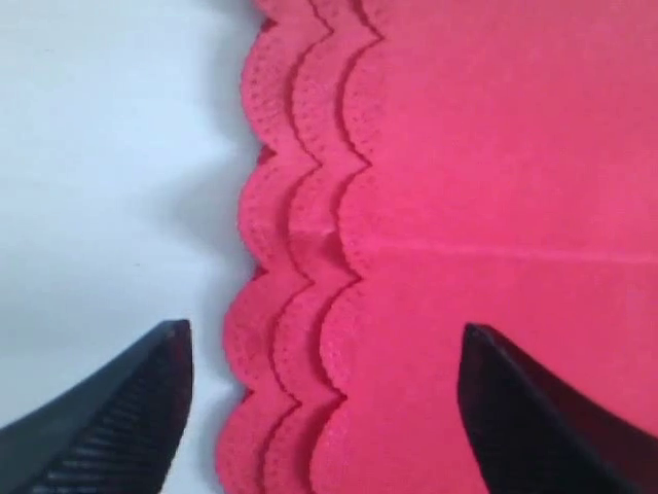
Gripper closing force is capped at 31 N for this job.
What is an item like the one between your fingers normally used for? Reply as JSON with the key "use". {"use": "wiping or covering surfaces, like a cloth or napkin"}
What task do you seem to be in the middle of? Probably handling or folding a cloth
Between the red cloth at pixel x=494, y=154 and the surface at x=489, y=42, what's the distance? Use mm. roughly 35 millimeters
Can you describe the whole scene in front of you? A bright red, cloth-like item with layered, scalloped edges lies on a plain white surface, with a crease running across it. Two dark, blurry gripper fingers reach in from the bottom of the view, one on each side of the layered edge.
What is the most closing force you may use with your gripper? 31 N
